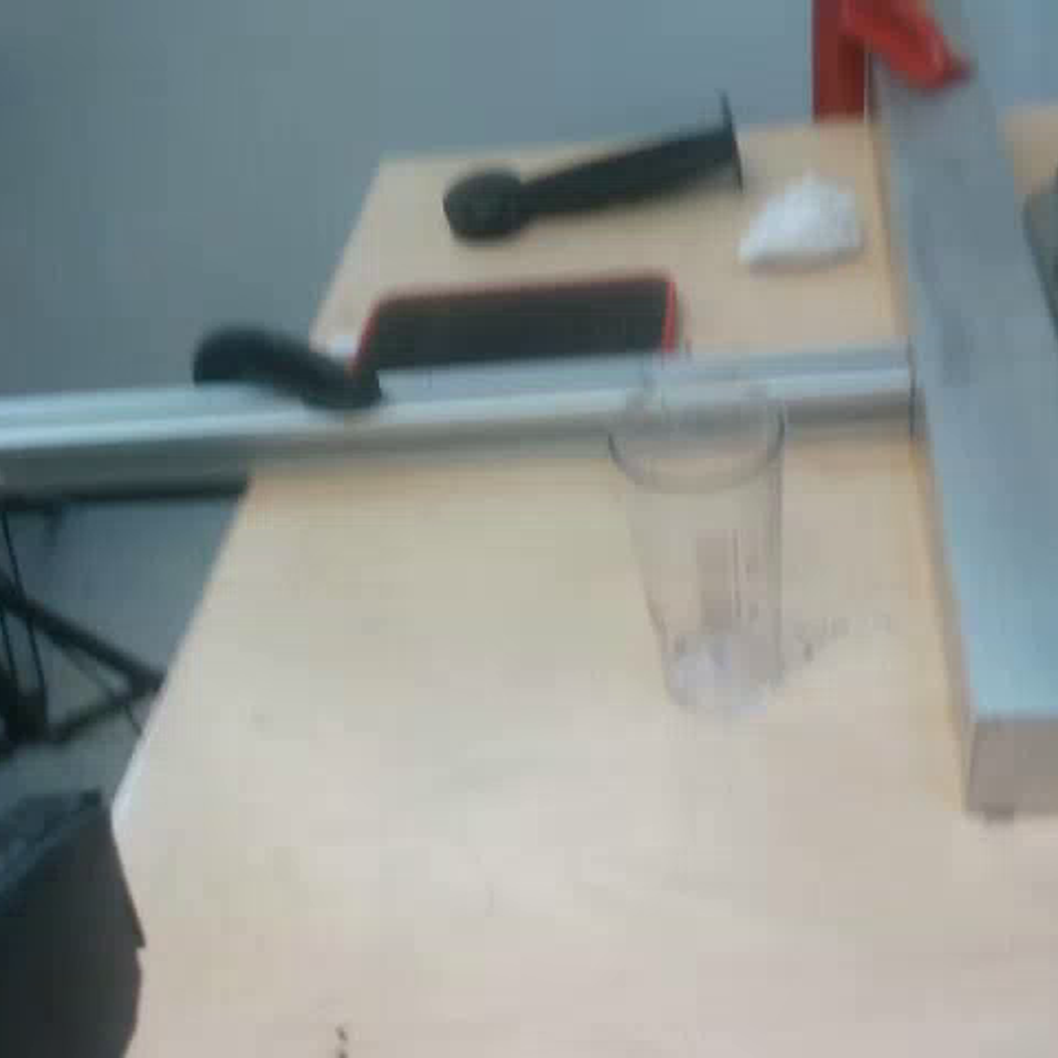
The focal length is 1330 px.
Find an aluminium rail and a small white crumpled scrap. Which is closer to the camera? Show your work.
Aluminium rail: pixel (404, 417), depth ~ 56.3 cm
Small white crumpled scrap: pixel (805, 221), depth ~ 63.6 cm
Comparison: 56.3 < 63.6
Answer: aluminium rail
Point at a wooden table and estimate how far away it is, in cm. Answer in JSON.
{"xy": [426, 761], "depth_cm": 46.0}
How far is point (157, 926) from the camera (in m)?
0.43
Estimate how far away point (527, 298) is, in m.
0.63
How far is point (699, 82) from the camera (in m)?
1.25
